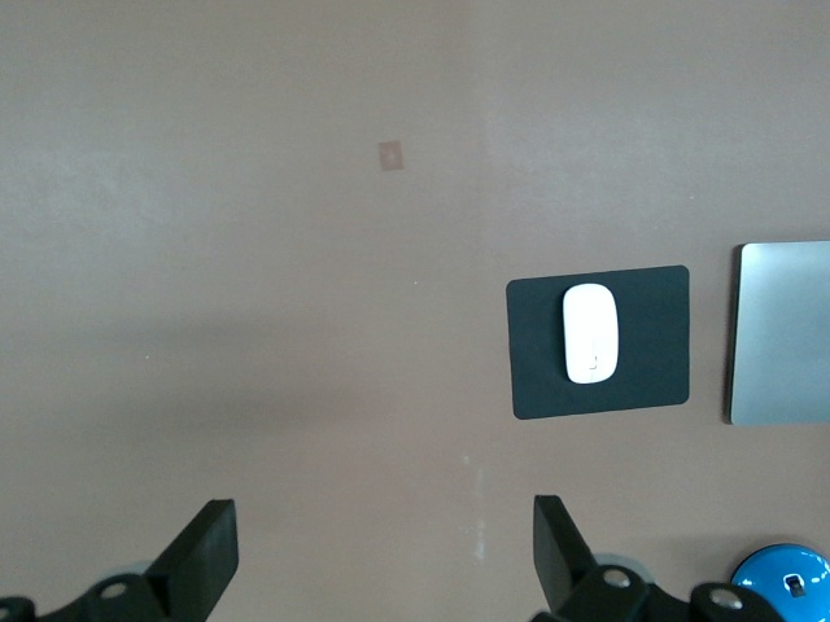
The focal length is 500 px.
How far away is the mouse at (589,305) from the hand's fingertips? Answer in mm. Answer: 436 mm
